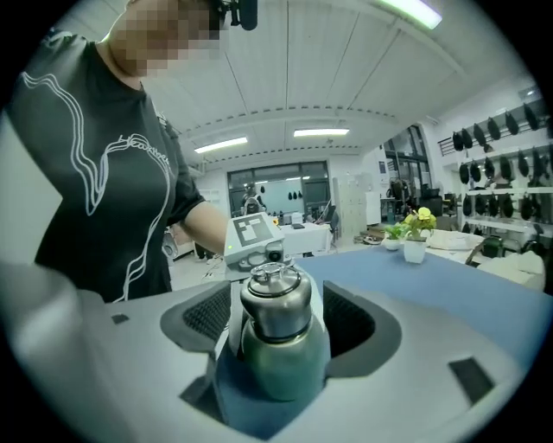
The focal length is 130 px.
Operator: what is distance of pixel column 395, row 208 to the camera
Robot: Somewhere near 3654 mm.
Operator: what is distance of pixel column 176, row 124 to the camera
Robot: Somewhere near 1782 mm.
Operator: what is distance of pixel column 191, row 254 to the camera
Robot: Somewhere near 3369 mm.
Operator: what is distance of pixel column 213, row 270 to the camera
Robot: Somewhere near 2309 mm.
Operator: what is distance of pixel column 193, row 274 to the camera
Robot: Somewhere near 2132 mm.
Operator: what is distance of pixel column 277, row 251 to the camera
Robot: Somewhere near 170 mm.
